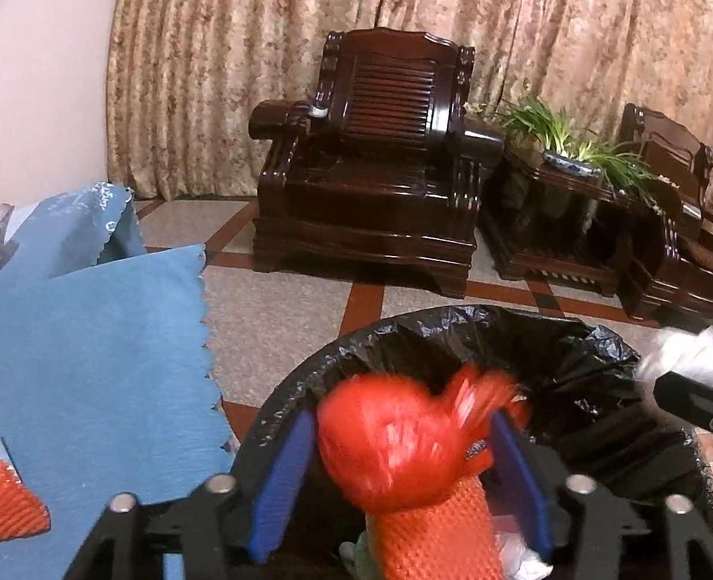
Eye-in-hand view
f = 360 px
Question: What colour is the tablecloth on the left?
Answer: The tablecloth is blue.

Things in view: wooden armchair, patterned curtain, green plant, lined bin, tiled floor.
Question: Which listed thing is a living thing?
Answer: Plant

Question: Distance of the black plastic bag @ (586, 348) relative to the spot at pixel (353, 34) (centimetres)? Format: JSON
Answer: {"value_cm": 177.5}

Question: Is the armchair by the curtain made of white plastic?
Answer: No, the armchair is made of dark, reddish-brown wood.

